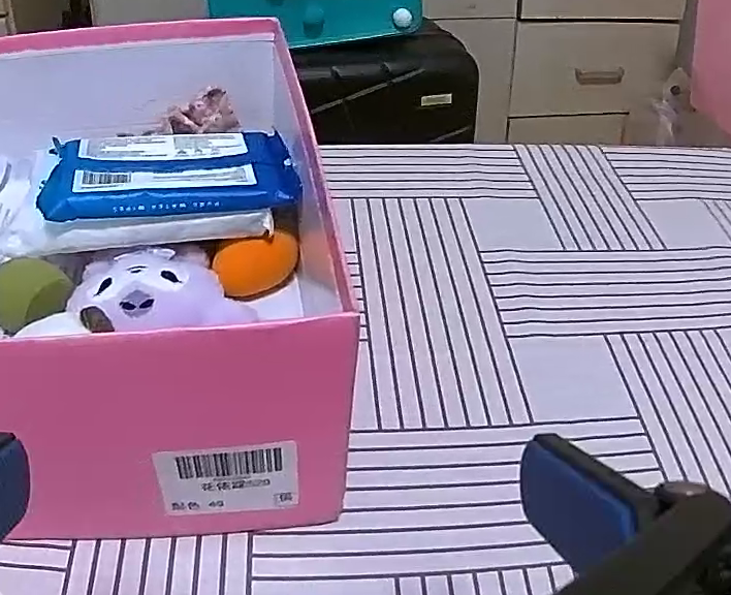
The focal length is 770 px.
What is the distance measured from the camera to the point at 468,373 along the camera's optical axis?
380mm

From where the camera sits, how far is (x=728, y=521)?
3.28 inches

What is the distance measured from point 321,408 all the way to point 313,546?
2.94 inches

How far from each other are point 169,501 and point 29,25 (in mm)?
1244

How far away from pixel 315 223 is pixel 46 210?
135mm

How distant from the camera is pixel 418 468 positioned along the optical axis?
33.1cm

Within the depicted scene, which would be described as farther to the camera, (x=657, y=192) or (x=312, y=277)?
(x=657, y=192)

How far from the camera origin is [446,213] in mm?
494

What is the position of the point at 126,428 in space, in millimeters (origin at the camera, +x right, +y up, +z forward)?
(-79, -44, 246)

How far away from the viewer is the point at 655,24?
1.32 m

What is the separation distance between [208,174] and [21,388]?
0.19 metres

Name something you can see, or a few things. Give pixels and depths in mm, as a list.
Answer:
- blue wipes pack (169, 177): 383 mm
- orange soft ball (254, 264): 396 mm
- green soft ball (27, 290): 355 mm
- purple plush toy (144, 295): 350 mm
- pink box (92, 419): 242 mm
- striped table (618, 326): 411 mm

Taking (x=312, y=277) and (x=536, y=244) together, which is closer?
(x=312, y=277)

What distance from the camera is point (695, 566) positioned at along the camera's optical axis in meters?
0.08

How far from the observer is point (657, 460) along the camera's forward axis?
1.105ft

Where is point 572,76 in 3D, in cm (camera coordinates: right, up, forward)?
(39.3, 40.3, 136.2)

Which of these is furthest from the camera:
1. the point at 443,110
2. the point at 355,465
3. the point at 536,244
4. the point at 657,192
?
the point at 443,110

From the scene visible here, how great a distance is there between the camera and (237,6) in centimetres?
98.5
